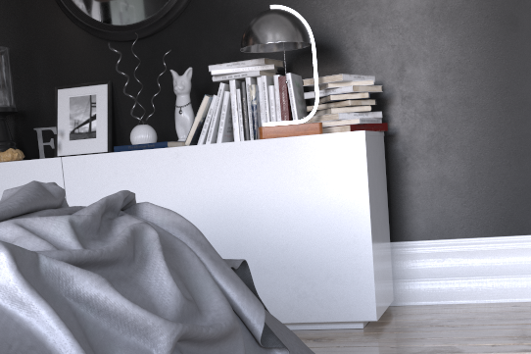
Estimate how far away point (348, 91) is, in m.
4.146
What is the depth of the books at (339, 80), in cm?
413.8
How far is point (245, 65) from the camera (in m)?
4.286
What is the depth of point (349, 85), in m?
4.166
